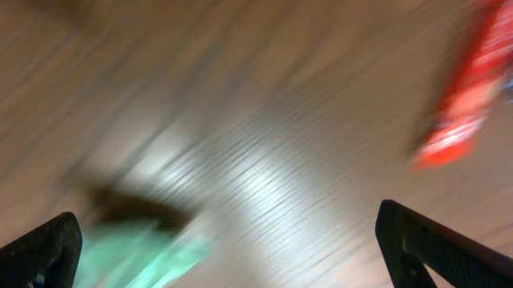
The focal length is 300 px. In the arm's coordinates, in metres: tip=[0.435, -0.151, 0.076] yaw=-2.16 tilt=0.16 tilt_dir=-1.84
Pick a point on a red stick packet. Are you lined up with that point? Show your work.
Red stick packet: pixel (463, 107)
Going straight down, the gripper lands at: (199, 129)
Gap right in the picture ≈ 0.179 m
Gap up in the picture ≈ 0.006 m
Picture right, in the arm's axes = (cos(yaw), sin(yaw)) = (cos(-2.16), sin(-2.16)) = (-0.556, -0.831)
Picture up, in the arm's axes = (-sin(yaw), cos(yaw)) = (0.831, -0.556)
Move = gap right × picture right + gap up × picture up = 0.179 × (-0.556, -0.831) + 0.006 × (0.831, -0.556) = (-0.095, -0.152) m
Target = tip + move = (0.435, -0.151) + (-0.095, -0.152) = (0.340, -0.303) m
Distance to move = √((-0.095)² + (-0.152)²) = 0.179 m
Lined up (within 0.02 m)? 0.179 ≥ 0.02, so no
